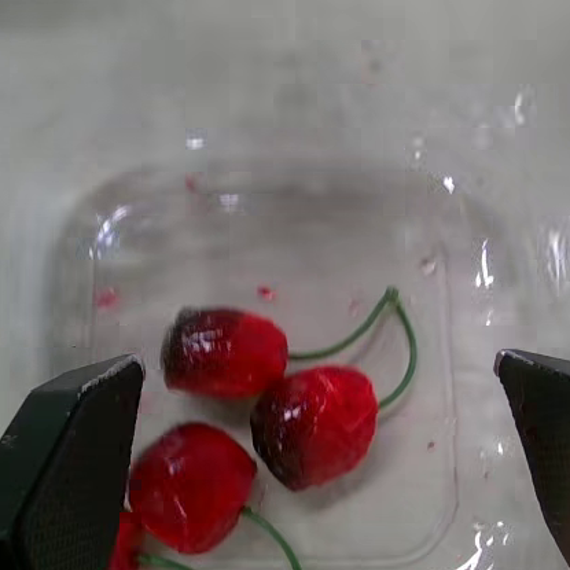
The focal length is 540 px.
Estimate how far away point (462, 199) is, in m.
0.15
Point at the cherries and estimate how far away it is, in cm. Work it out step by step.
Position in the image: (306, 422)
Edges: (253, 443), (377, 409)
Apparent span = √((377 - 253)² + (443 - 409)²) = 129 px
Real span ≈ 3.3 cm
Distance = focal length × real span / apparent span = 540 × 3.3 / 129 = 13.8 cm
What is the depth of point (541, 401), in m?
0.09
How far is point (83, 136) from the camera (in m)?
0.16
